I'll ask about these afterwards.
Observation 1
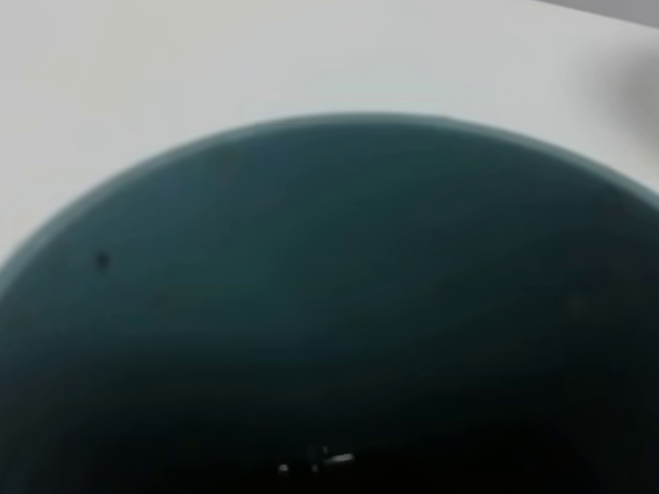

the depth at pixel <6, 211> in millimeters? About 202mm
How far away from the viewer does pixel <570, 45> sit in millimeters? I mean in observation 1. About 276mm
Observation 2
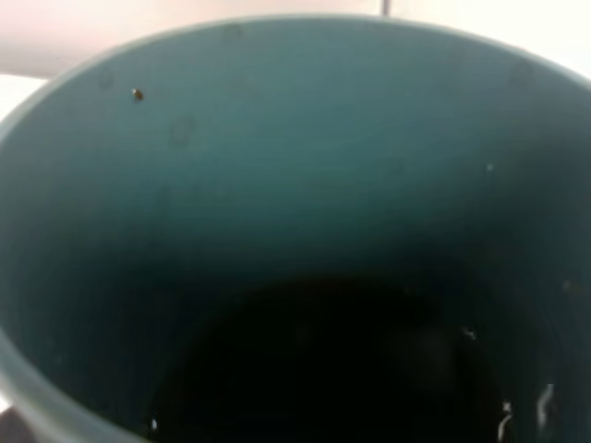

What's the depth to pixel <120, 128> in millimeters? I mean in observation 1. About 229mm
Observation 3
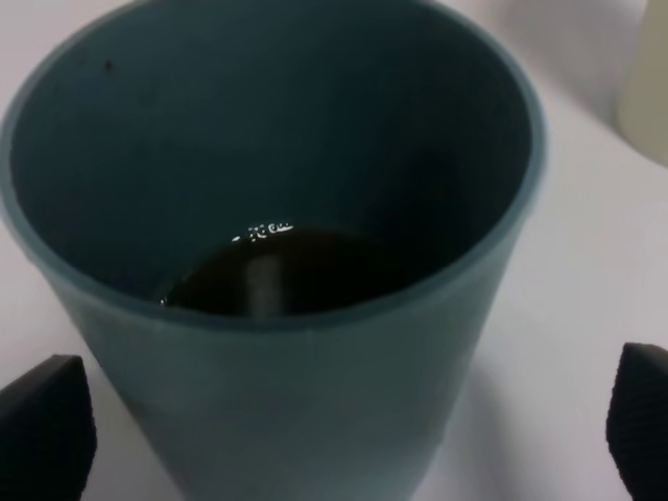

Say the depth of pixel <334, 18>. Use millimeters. About 120mm
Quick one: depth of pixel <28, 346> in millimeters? About 157mm
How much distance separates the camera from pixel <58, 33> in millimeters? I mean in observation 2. About 427mm
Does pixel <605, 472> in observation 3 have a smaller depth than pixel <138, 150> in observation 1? Yes
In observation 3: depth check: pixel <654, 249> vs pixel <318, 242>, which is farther Pixel <654, 249>
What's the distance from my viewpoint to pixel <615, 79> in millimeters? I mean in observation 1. About 261mm
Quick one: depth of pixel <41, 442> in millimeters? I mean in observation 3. About 102mm
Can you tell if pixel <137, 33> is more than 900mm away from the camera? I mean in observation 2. No
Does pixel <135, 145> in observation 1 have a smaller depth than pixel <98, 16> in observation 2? Yes
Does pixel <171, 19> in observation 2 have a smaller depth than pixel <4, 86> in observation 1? No
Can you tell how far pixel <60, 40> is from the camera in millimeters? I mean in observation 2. About 431mm
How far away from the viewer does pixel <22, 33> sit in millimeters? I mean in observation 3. About 249mm
